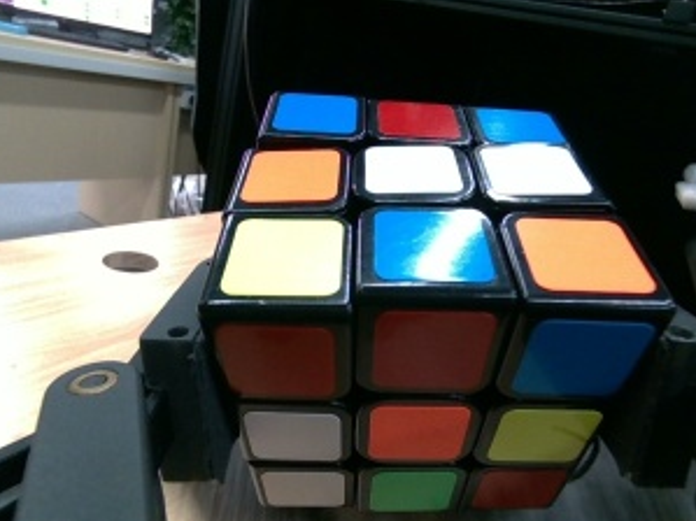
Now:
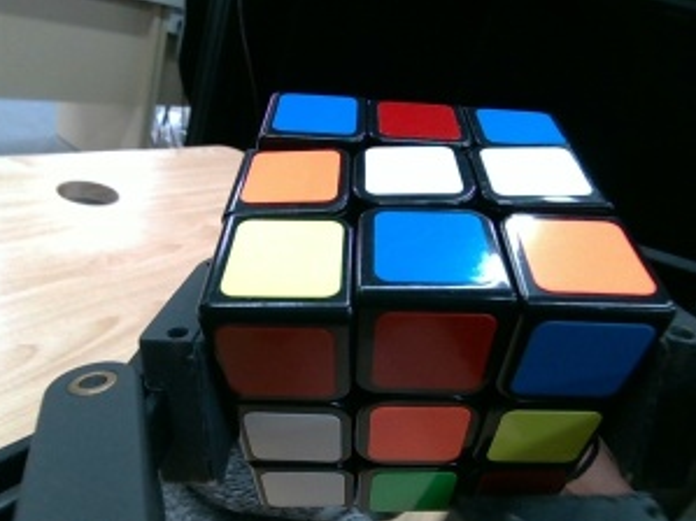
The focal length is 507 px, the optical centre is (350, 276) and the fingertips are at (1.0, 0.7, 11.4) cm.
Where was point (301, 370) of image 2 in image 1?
[400, 363]
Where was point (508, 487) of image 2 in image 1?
[563, 475]
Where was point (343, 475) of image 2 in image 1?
[454, 473]
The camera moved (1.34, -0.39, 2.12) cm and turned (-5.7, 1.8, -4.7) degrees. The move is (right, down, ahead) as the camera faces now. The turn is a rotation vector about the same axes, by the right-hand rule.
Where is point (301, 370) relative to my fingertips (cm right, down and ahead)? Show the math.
In image 1: (400, 363)
Lens distortion: small
Corrected for the turn = (400, 363) rotated by (5.7, -1.8, 4.7) degrees = (378, 315)
Disparity in x = 378 − 301 = 77 px
Pixels from centre = 378 − 350 = 28 px
Depth = (focal length × move right − pixels from centre × move ahead) / disparity = (507 × 1.34 − 28 × 2.12) / 77 = (679.38 − 59.36) / 77 = 620.02 / 77 = 8.1 cm
Right of the camera = (x − centre x) × depth / focal length = (301 − 350) × 8.1 / 507 = -0.8 cm
Down from the camera = (y − centre y) × depth / focal length = (370 − 276) × 8.1 / 507 = 1.5 cm
Offset = (right, down, depth) − fingertips = (-0.8, 1.5, 8.1) − (1.0, 0.7, 11.4) = (-1.8, 0.8, -3.3) cm
Would closing now pinch that exact spot? maybe
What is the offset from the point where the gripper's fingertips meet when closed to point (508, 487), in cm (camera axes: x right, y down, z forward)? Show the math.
In image 1: (563, 475)
Lens distortion: small
Corrected for the turn = (563, 475) rotated by (5.7, -1.8, 4.7) degrees = (523, 432)
Disparity in y = 432 − 487 = -55 px
Pixels from centre = 432 − 276 = 156 px
Depth = (focal length × move down − pixels from centre × move ahead) / disparity = (507 × (-0.39) − 156 × 2.12) / (-55) = (-197.73 − 330.72) / (-55) = -528.45 / (-55) = 9.6 cm
Right of the camera = (x − centre x) × depth / focal length = (508 − 350) × 9.6 / 507 = 3.0 cm
Down from the camera = (y − centre y) × depth / focal length = (487 − 276) × 9.6 / 507 = 4.0 cm
Offset = (right, down, depth) − fingertips = (3.0, 4.0, 9.6) − (1.0, 0.7, 11.4) = (2.0, 3.3, -1.8) cm
Would closing now pinch that exact spot? no
